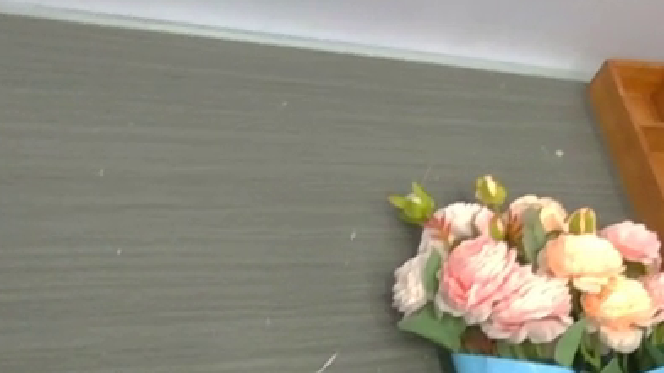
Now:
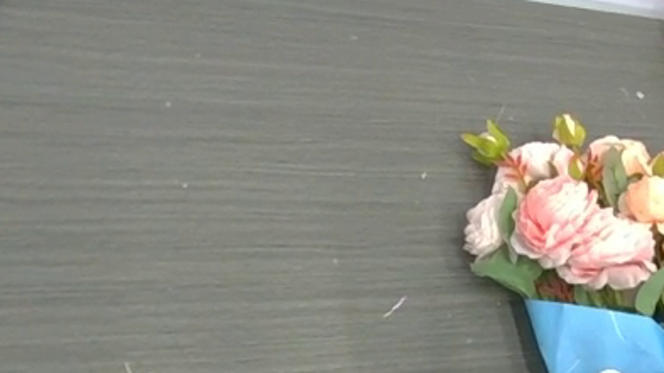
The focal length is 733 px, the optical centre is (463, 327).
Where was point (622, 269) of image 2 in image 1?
[541, 323]
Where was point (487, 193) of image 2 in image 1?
[413, 252]
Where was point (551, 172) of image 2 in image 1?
[473, 232]
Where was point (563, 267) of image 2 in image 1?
[485, 323]
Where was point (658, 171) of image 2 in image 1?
[574, 228]
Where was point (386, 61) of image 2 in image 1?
[315, 126]
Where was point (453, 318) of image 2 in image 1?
[383, 372]
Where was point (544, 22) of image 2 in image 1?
[467, 86]
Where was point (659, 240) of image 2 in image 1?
[576, 294]
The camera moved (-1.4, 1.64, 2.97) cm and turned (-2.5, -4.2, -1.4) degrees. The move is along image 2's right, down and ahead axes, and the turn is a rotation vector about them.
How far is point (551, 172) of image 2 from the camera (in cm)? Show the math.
Match in image 1: (473, 232)
Lens distortion: small
With the camera's turn undone = (473, 232) rotated by (2.5, 4.2, 1.4) degrees = (530, 200)
Parallax in y = 200 - 172 = 28 px
Pixels from centre = 200 - 327 = -127 px
Depth = (focal length * move down - pixels from centre * move ahead) / parallax = (733 * 1.64 - (-127) * 2.97) / 28 = (1202.12 - (-377.19)) / 28 = 1579.31 / 28 = 56.4 cm
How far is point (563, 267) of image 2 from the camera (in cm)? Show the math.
Match in image 1: (485, 323)
Lens distortion: small
With the camera's turn undone = (485, 323) rotated by (2.5, 4.2, 1.4) degrees = (540, 292)
Parallax in y = 292 - 267 = 25 px
Pixels from centre = 292 - 327 = -35 px
Depth = (focal length * move down - pixels from centre * move ahead) / parallax = (733 * 1.64 - (-35) * 2.97) / 25 = (1202.12 - (-103.95)) / 25 = 1306.07 / 25 = 52.2 cm
